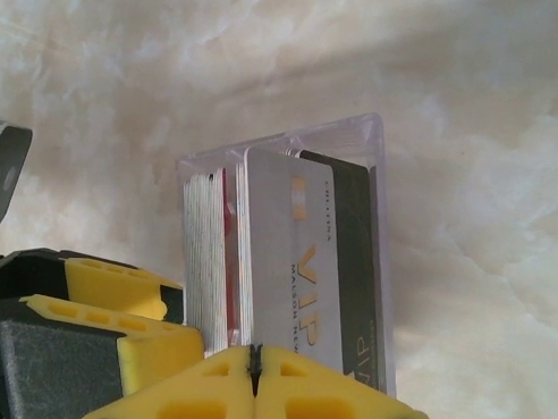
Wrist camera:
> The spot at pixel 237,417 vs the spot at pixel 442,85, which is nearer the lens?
The spot at pixel 237,417
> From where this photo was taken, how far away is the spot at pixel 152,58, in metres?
0.273 m
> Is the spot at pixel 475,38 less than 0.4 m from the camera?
Yes
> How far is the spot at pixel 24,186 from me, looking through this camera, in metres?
0.335 m
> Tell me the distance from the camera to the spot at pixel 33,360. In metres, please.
0.129 m
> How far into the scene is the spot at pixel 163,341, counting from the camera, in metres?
0.149 m
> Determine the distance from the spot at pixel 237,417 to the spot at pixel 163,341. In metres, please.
0.092 m
